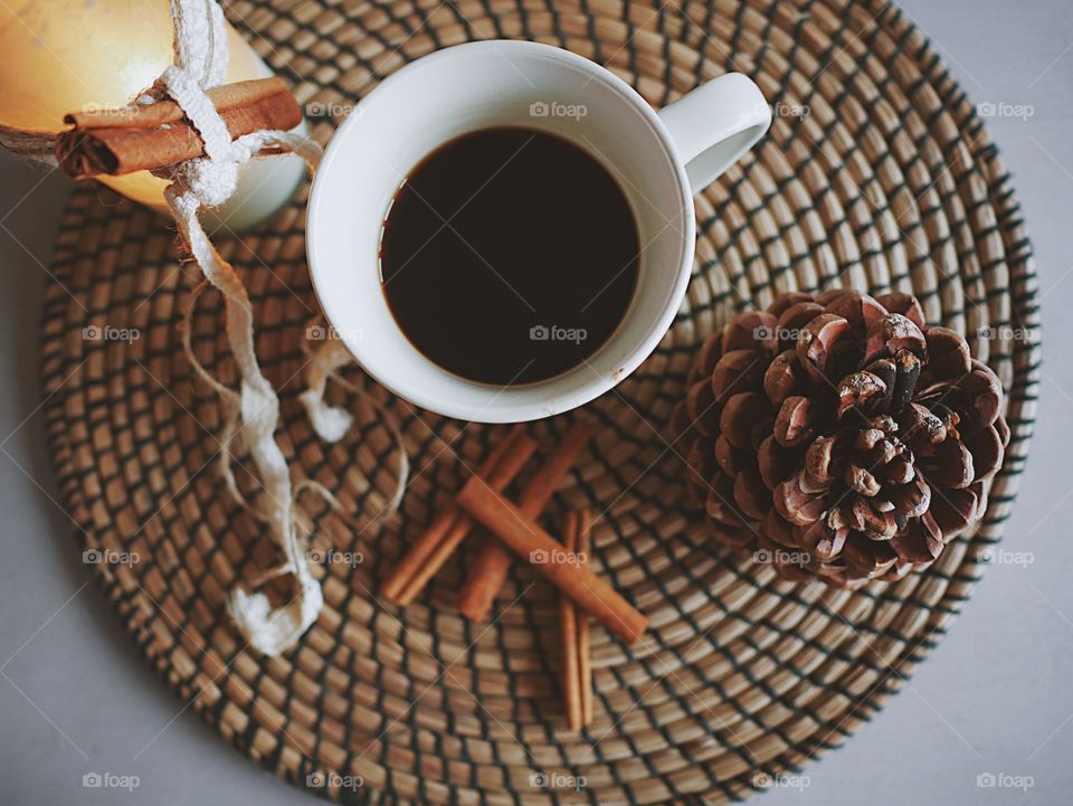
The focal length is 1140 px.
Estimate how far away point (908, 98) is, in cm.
33.5
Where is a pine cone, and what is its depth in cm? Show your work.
Location: (841, 434)
Opposite edges: (676, 414), (1002, 454)
Size in pixels = sqrt((1002 - 676)^2 + (454 - 414)^2) = 328 px
Real size ≈ 8.0 cm
Depth = focal length * real size / size in pixels = 1140 * 8.0 / 328 = 27.8 cm
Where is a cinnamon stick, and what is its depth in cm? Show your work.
Location: (168, 130)
Opposite edges: (56, 154), (295, 101)
Size in pixels = sqrt((295 - 56)^2 + (154 - 101)^2) = 245 px
Real size ≈ 5.3 cm
Depth = focal length * real size / size in pixels = 1140 * 5.3 / 245 = 24.7 cm
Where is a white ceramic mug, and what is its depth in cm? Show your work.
Location: (534, 104)
Opposite edges: (313, 278), (769, 107)
Size in pixels = sqrt((769 - 313)^2 + (278 - 107)^2) = 487 px
Real size ≈ 11.6 cm
Depth = focal length * real size / size in pixels = 1140 * 11.6 / 487 = 27.2 cm
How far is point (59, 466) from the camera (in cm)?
33.6
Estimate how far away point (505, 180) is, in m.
0.299
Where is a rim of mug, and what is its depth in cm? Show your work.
Location: (533, 388)
Opposite edges: (493, 422), (547, 46)
Size in pixels = sqrt((547 - 493)^2 + (422 - 46)^2) = 380 px
Real size ≈ 8.7 cm
Depth = focal length * real size / size in pixels = 1140 * 8.7 / 380 = 26.1 cm
